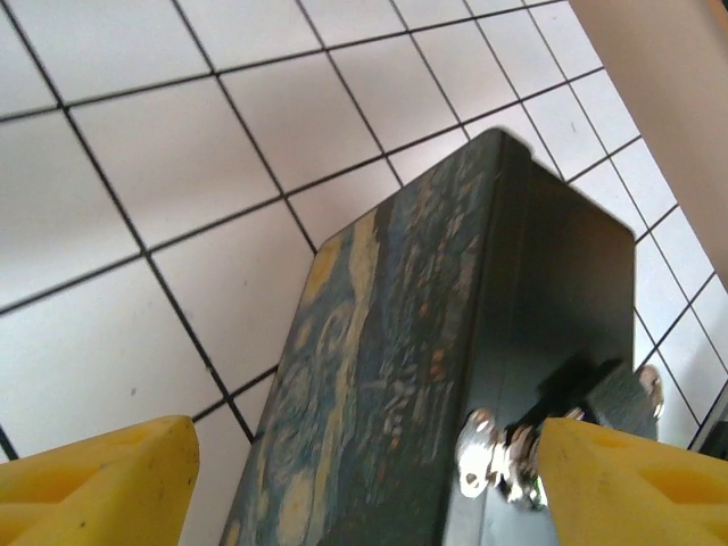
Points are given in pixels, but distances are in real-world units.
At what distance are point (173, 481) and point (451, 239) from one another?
0.124m

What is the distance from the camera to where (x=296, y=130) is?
338 millimetres

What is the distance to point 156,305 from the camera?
0.264 metres

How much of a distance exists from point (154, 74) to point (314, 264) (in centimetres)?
16.5

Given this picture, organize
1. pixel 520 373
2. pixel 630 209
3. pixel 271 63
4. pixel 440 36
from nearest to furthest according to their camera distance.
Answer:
pixel 520 373 → pixel 271 63 → pixel 440 36 → pixel 630 209

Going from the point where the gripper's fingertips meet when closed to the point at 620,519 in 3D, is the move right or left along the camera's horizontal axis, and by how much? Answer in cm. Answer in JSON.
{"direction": "right", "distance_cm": 3.7}

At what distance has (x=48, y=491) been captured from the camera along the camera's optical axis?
69mm

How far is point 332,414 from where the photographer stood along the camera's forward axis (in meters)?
0.196

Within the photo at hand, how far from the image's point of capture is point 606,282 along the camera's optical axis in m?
0.180

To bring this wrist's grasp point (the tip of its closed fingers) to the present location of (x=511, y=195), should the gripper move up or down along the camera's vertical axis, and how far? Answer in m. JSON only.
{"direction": "up", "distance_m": 0.064}

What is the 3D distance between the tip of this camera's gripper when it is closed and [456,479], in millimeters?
45

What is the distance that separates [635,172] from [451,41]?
0.287m

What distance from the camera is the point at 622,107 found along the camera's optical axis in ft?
1.869

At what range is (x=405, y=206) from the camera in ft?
0.721

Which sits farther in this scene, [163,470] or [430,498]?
[430,498]

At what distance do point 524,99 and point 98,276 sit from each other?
0.437 m

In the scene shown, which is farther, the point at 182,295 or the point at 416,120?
the point at 416,120

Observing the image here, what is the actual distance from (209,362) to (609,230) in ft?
0.734

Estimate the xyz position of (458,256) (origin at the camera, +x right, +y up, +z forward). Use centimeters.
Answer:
(3.5, 0.7, 16.3)

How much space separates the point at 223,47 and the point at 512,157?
9.98 inches

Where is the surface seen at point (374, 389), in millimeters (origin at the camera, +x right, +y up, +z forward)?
(5, -44, 175)

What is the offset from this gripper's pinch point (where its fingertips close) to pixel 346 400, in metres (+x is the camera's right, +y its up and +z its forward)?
(-0.008, -0.019, 0.097)

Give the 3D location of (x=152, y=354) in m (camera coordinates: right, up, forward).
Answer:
(-0.120, -0.045, 0.257)

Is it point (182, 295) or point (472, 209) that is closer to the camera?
point (472, 209)

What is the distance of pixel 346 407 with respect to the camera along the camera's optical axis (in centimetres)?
18.8

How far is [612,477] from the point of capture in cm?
6.9

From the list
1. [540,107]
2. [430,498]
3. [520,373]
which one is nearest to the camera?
[430,498]
